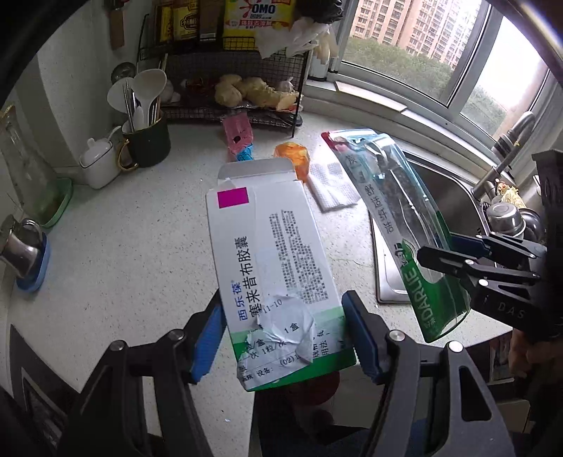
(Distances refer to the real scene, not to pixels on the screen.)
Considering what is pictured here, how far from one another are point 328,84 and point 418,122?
0.953 feet

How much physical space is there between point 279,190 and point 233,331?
75mm

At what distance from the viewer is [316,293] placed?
0.313ft

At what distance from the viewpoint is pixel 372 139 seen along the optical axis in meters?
0.181

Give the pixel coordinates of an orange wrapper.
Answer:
[294,158]

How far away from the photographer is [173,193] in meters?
0.318

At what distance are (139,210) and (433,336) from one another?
422 millimetres

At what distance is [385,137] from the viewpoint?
18.0cm

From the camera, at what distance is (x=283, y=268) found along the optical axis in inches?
3.80

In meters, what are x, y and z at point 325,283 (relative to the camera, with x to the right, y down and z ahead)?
(0.019, 0.023, 0.099)

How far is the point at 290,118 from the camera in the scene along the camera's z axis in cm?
40.4

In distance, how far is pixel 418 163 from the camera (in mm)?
493

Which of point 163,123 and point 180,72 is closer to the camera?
point 163,123

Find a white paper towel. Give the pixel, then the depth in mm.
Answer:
(333, 190), 360 mm

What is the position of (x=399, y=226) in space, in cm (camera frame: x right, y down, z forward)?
(9.8, -0.8, 16.5)

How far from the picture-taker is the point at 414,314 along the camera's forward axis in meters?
0.268

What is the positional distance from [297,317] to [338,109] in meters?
0.571

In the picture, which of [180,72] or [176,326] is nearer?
[176,326]

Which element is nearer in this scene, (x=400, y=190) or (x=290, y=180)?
(x=290, y=180)

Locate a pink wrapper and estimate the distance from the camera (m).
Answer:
[238, 135], 0.381 m
